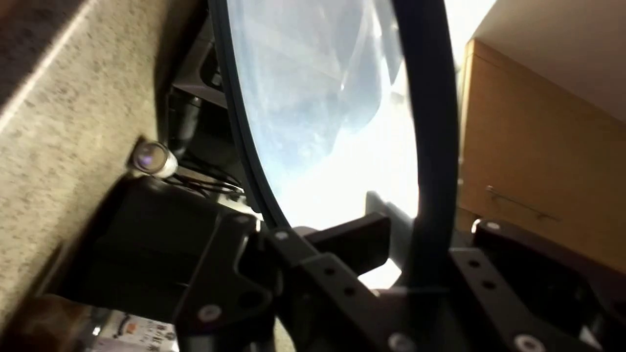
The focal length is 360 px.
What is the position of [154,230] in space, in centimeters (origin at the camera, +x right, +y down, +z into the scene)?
(-21.0, 7.1, 46.9)

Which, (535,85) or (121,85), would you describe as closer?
(121,85)

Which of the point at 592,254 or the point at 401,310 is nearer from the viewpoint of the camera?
the point at 401,310

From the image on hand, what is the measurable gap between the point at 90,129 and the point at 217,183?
37.0 cm

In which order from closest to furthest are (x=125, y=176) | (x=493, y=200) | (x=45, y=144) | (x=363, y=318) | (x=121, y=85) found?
(x=363, y=318)
(x=45, y=144)
(x=121, y=85)
(x=125, y=176)
(x=493, y=200)

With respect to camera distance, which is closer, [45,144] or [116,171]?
[45,144]

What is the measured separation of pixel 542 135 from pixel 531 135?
1.55 inches

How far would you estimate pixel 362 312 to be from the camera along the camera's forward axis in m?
0.079

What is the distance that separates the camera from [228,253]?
0.355 ft

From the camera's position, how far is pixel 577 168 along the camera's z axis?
2.856 feet

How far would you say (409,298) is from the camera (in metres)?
0.086

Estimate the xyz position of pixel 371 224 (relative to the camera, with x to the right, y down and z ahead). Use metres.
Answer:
(0.020, 0.017, 0.127)

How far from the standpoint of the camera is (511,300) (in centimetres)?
8.1

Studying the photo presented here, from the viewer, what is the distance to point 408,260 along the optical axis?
10.4 cm

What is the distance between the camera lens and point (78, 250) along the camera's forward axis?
42.2cm

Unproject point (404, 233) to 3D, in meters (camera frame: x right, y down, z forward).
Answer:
(0.028, 0.018, 0.115)

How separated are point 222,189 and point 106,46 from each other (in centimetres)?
42.0

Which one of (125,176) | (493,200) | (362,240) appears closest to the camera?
(362,240)

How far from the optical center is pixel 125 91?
1.236ft

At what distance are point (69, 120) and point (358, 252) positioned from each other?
10.66 inches

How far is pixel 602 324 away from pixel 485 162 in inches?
28.71

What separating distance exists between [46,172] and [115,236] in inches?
7.24

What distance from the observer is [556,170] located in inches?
33.00
